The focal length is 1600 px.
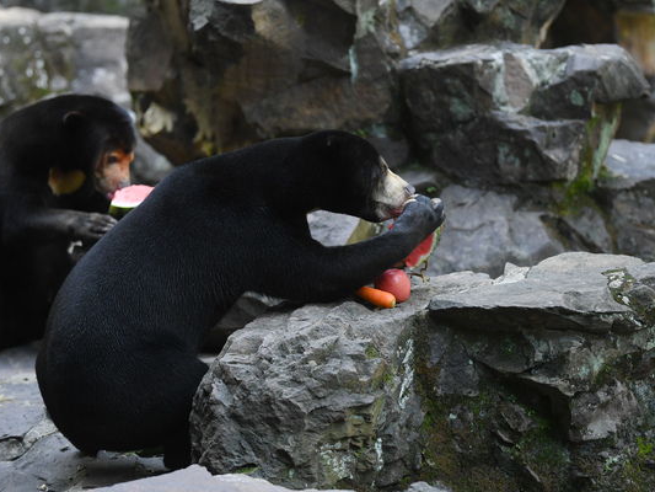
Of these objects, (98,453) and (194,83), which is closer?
(98,453)

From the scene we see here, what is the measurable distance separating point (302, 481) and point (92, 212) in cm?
640

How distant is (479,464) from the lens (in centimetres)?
625

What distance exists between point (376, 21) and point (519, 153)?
1638mm

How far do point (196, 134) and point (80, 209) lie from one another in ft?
9.90

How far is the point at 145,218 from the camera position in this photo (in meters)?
6.88

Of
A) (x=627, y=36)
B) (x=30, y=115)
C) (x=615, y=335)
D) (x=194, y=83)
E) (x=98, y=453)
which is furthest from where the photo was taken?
(x=627, y=36)

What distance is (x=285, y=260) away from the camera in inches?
265

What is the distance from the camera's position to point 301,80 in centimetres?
1274

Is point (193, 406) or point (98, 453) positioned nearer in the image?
point (193, 406)

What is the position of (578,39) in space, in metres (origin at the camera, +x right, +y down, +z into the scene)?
(2.88, -2.37, 18.46)

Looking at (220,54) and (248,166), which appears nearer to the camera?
(248,166)

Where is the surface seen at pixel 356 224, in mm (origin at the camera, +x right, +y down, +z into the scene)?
(174, -127, 9454)

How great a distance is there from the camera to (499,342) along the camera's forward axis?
20.3 feet

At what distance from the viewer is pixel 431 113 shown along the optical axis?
12.4 metres

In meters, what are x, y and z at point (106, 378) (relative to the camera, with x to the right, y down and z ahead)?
(-0.87, 0.52, 6.33)

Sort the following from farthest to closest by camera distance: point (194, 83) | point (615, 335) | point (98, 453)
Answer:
point (194, 83), point (98, 453), point (615, 335)

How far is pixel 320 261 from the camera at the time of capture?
673cm

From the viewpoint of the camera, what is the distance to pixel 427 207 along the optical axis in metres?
7.27

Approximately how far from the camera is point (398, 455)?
609cm

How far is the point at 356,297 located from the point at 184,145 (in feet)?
26.2

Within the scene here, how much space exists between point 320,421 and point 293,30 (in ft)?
22.8

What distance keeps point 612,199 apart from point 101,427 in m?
7.12
